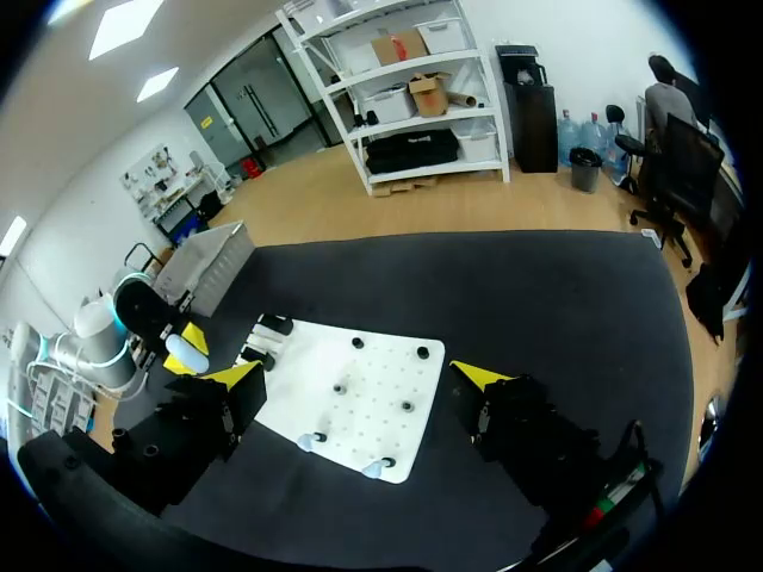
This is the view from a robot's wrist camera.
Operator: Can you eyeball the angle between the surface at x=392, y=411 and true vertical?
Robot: 89°
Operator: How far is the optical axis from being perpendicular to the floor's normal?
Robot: 47°
